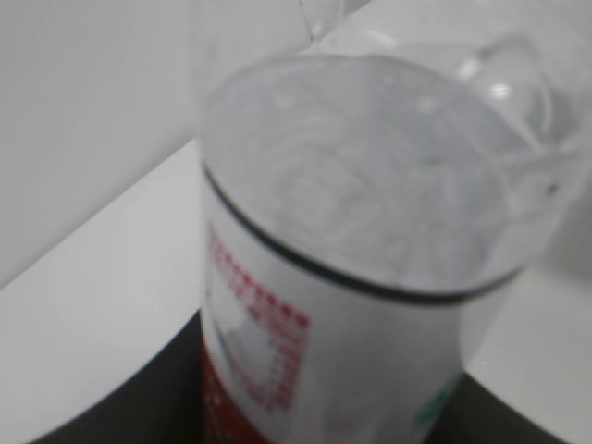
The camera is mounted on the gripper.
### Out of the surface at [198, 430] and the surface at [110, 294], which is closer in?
the surface at [198, 430]

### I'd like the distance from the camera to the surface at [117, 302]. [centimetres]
29.7 centimetres

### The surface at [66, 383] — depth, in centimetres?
25.8 centimetres

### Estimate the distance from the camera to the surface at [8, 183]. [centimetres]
35.7 centimetres

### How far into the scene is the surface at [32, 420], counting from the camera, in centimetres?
24.4 centimetres

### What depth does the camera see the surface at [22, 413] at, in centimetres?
24.9 centimetres

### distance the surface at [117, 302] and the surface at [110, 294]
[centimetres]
1.2 centimetres

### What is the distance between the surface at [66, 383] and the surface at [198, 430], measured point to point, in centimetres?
22.4 centimetres

